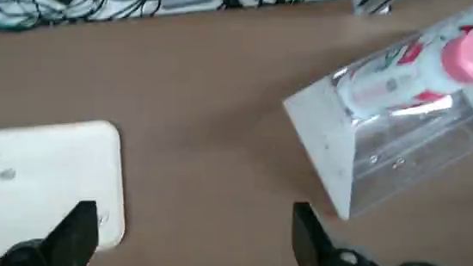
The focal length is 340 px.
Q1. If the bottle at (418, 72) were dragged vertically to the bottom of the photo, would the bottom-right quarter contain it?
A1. yes

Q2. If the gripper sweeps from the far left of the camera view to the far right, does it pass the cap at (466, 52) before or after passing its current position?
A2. after

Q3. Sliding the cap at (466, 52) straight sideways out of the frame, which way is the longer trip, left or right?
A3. left

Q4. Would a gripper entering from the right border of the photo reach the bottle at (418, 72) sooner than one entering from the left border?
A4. yes

